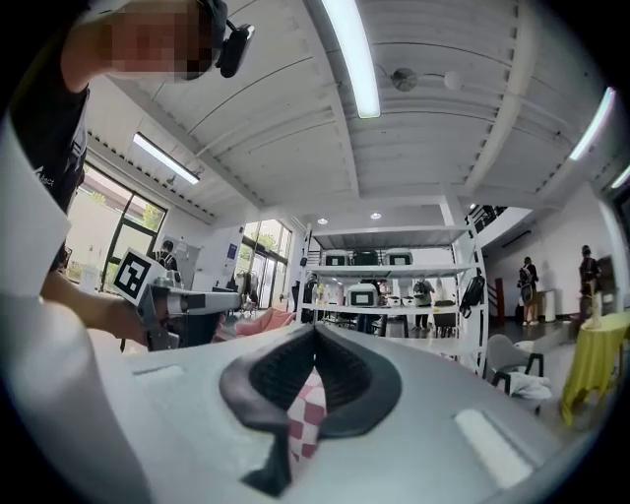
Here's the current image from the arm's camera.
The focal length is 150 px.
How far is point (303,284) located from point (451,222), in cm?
About 231.6 centimeters apart.
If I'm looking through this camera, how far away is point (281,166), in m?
The camera is 2.136 meters from point (281,166).
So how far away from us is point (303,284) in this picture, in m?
Its depth is about 1.646 meters.
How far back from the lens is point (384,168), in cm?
Somewhere near 197.1 centimeters.
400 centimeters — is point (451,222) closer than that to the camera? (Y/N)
Y.
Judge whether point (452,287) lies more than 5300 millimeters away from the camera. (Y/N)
N.
